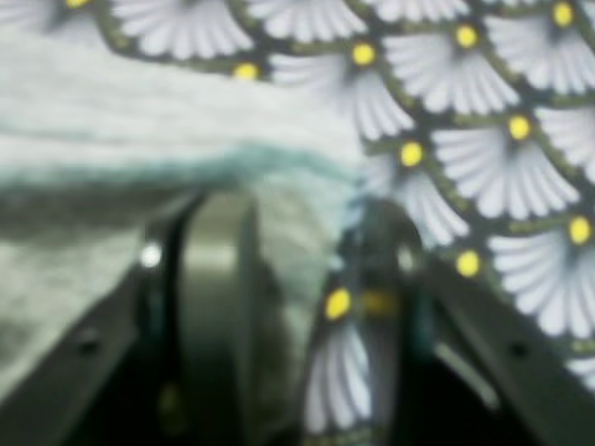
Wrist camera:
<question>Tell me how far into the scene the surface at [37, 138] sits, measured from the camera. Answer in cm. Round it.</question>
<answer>approx. 11 cm</answer>
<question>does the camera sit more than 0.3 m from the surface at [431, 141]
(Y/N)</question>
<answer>N</answer>
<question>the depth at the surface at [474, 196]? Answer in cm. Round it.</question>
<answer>approx. 13 cm</answer>
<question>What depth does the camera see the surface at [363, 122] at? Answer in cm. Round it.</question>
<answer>approx. 14 cm</answer>
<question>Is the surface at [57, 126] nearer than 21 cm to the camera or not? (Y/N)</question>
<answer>Y</answer>
